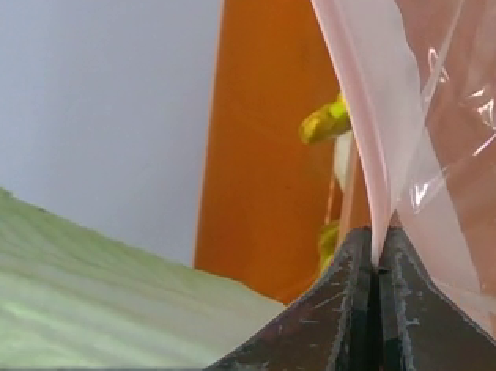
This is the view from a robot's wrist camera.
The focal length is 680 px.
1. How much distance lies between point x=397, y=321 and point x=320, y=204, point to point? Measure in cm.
50.9 cm
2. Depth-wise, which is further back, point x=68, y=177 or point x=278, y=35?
Point x=68, y=177
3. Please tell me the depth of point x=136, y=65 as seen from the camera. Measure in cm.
75.5 cm
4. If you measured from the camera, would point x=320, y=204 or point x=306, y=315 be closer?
Point x=306, y=315
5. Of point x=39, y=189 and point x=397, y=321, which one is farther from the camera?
Point x=39, y=189
